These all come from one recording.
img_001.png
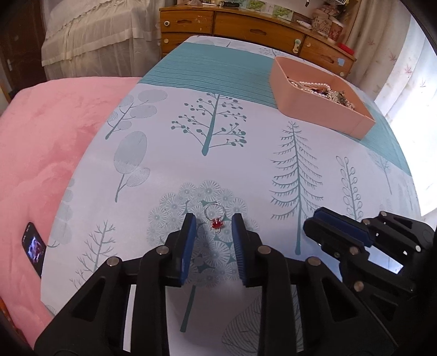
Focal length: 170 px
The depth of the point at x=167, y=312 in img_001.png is 9 cm.
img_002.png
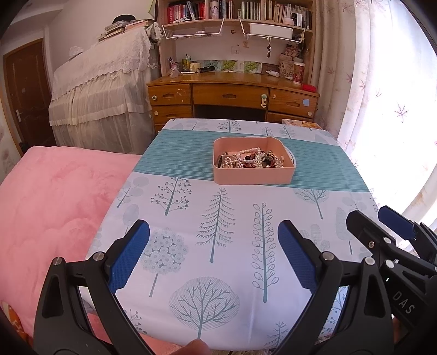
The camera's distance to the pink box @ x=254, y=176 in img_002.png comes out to 35 cm.
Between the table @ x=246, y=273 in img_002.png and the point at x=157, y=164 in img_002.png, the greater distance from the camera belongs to the point at x=157, y=164 in img_002.png.
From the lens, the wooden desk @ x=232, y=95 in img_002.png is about 101 cm away.
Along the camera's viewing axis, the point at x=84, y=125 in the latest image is 119 cm out.
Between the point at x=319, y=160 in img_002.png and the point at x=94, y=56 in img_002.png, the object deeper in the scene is the point at x=94, y=56 in img_002.png.
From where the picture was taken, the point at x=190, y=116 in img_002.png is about 115 cm away.
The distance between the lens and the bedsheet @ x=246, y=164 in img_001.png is 16 cm.
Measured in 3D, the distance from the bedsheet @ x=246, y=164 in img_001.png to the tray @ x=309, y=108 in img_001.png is 12 cm.
